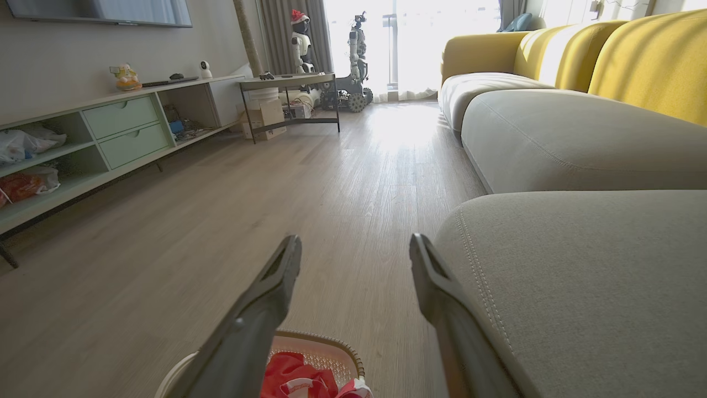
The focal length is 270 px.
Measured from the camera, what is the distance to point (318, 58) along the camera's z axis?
139.60 inches

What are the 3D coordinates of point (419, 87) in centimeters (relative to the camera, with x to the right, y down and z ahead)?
(89.7, -149.5, 366.4)

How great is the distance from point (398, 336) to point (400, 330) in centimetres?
1.9

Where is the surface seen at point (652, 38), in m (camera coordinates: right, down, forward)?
(1.138, -0.611, 0.976)

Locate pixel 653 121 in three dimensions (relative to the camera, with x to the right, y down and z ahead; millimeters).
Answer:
(828, -215, 722)

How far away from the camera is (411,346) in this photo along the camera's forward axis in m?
0.61

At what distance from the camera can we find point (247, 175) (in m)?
1.69

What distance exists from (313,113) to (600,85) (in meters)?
2.71

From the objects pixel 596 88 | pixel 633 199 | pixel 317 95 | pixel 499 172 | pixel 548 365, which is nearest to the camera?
pixel 548 365

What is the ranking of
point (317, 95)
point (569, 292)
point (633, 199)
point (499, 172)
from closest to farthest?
point (569, 292), point (633, 199), point (499, 172), point (317, 95)

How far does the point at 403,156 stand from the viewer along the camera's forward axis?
5.703 ft

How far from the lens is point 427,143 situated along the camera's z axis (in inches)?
75.91

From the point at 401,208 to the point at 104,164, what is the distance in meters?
1.50

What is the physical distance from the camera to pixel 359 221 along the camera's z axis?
109.6cm

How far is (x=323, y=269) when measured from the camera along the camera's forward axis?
0.87 m

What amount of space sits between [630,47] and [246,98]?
92.17 inches

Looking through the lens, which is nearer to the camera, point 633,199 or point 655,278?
point 655,278

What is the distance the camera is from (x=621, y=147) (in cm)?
58.7

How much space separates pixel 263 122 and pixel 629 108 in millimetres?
2240

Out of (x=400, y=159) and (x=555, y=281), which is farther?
(x=400, y=159)

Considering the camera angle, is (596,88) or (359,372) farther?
(596,88)

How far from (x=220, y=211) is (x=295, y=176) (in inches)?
18.24

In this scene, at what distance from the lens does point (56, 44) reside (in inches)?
55.27
